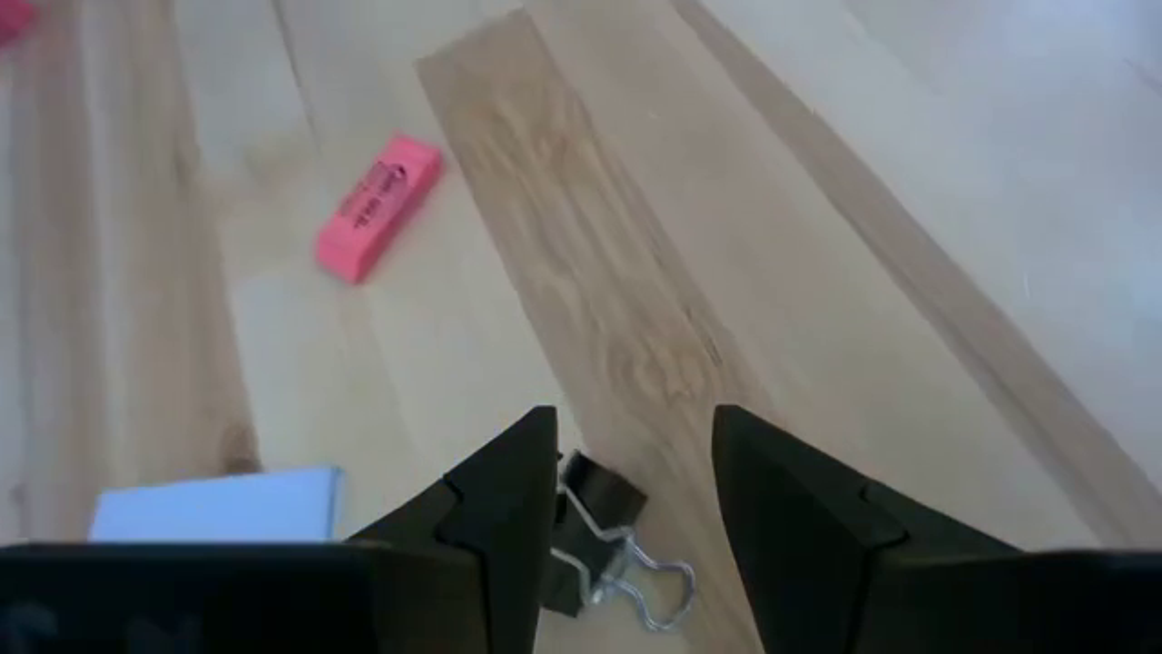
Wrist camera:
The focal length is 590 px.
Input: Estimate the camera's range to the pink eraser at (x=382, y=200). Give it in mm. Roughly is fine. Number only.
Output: 185
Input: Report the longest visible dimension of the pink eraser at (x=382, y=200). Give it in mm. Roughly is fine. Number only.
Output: 51
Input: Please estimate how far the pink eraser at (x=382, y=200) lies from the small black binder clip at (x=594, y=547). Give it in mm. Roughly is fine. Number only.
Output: 124
